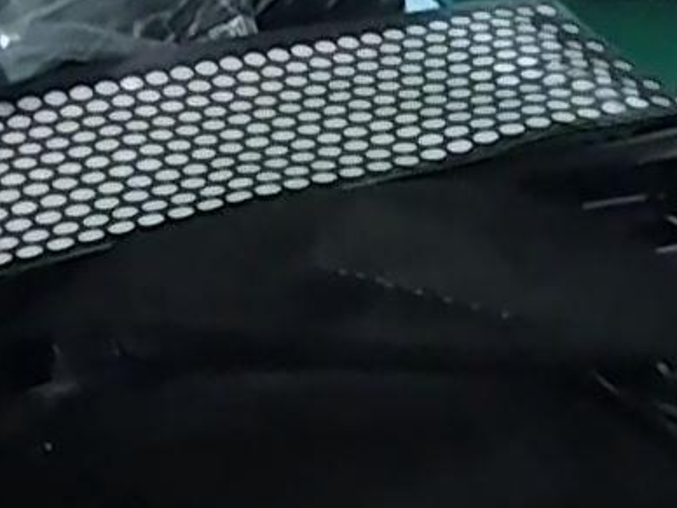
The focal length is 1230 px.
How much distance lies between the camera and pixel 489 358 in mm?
374

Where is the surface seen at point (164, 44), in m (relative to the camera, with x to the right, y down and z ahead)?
(-0.078, -0.094, 0.551)

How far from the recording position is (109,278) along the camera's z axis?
1.356 feet

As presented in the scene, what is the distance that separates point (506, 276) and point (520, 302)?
0.58 inches

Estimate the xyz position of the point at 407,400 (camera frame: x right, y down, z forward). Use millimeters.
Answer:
(21, 44, 373)

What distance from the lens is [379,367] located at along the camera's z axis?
0.376 meters

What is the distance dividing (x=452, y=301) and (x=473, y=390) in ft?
0.106

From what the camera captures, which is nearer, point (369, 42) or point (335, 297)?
point (335, 297)

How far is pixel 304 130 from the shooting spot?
50.5cm

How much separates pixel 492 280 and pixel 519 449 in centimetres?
5.9

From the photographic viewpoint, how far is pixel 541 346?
1.235 ft

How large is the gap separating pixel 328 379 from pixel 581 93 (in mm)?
208

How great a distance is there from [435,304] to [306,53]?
20.4 cm

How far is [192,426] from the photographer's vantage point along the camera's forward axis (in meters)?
0.376

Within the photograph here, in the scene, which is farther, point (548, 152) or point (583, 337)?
point (548, 152)

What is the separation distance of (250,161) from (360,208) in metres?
0.066

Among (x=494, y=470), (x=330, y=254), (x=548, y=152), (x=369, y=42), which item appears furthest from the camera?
(x=369, y=42)

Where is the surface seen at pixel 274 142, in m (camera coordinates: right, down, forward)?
(-0.026, -0.045, 0.497)

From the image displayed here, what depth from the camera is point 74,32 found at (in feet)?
1.720

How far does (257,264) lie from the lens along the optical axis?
0.401 m

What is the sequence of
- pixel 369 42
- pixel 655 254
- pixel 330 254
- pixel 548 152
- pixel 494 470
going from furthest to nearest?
pixel 369 42
pixel 548 152
pixel 655 254
pixel 330 254
pixel 494 470

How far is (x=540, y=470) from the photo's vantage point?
36.6 cm
